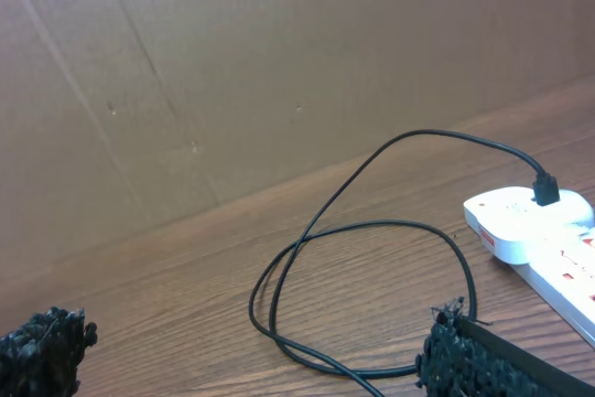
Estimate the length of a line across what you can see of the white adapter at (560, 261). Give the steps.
Physical span: about 6.1 cm
Endpoints: (534, 289), (594, 225)
Span in the image = sqrt((594 - 534)^2 + (289 - 225)^2) = 88 px
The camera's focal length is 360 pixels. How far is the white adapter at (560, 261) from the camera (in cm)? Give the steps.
Distance = focal length * physical span / span in the image = 360 * 6.1 / 88 = 25.0 cm
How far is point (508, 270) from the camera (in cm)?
29.8
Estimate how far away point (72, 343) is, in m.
0.088
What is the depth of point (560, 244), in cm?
25.9
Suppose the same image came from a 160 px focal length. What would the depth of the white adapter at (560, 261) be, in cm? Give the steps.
Distance = focal length * physical span / span in the image = 160 * 6.1 / 88 = 11.1 cm
